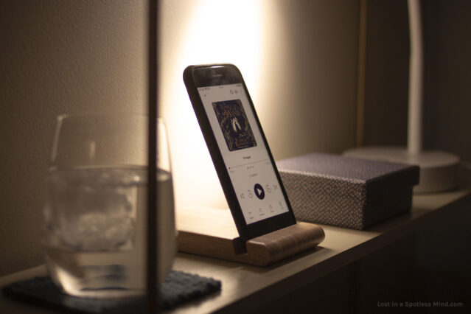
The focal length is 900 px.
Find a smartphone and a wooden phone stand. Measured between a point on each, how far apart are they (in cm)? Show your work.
Smartphone: pixel (238, 149), depth ≈ 67.8 cm
Wooden phone stand: pixel (229, 243), depth ≈ 64.3 cm
Offset in the image plane ≈ 6.7 cm
Depth offset = 67.8 - 64.3 = 3.5 cm
Distance = √(offset in the image plane² + depth offset²) = √(6.7² + 3.5²) = 7.6 cm
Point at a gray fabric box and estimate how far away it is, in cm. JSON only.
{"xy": [347, 189], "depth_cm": 73.1}
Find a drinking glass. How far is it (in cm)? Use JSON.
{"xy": [105, 205], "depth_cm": 54.3}
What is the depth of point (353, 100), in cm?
101.4
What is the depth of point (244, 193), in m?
0.667
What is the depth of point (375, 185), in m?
0.733
